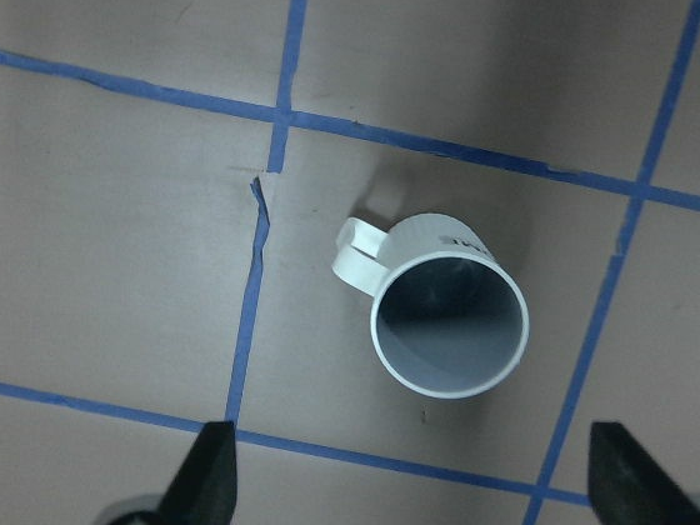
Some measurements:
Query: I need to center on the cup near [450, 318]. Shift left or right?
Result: right
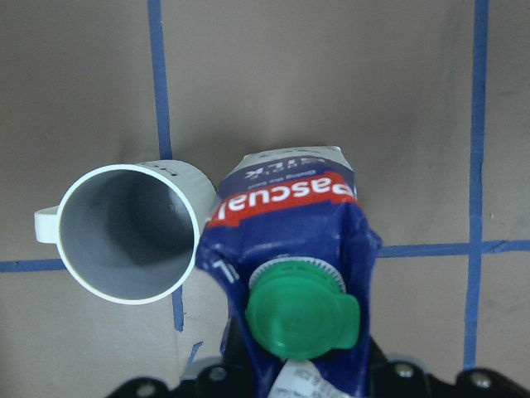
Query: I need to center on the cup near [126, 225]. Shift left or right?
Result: left
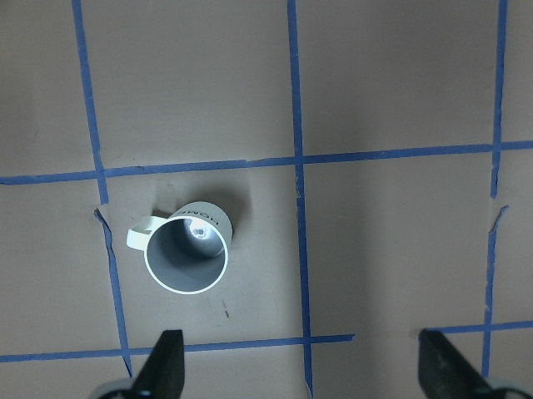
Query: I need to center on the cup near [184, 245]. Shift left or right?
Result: left
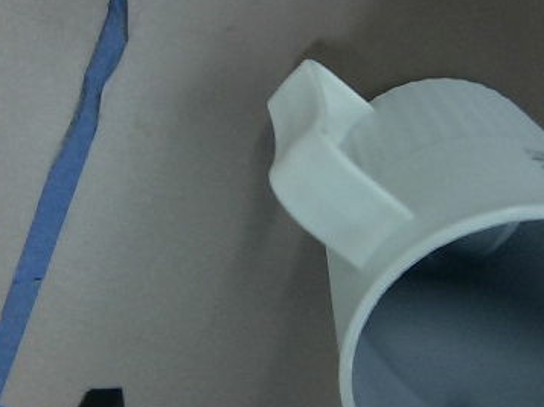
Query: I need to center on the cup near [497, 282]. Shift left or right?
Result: right
